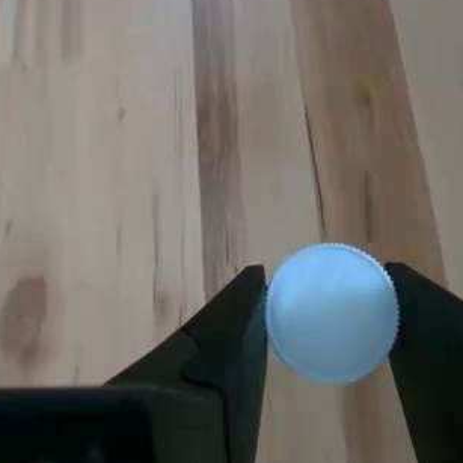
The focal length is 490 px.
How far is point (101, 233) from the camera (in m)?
0.185
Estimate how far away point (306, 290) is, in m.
0.093
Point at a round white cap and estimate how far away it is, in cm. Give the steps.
Location: (331, 296)
Edges: (331, 245), (331, 383)
Span in pixels = 383 − 245 = 138 px
Real span ≈ 2.6 cm
Distance from the camera = focal length × real span ÷ span in pixels = 490 × 2.6 ÷ 138 = 9.2 cm
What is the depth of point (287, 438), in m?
0.163
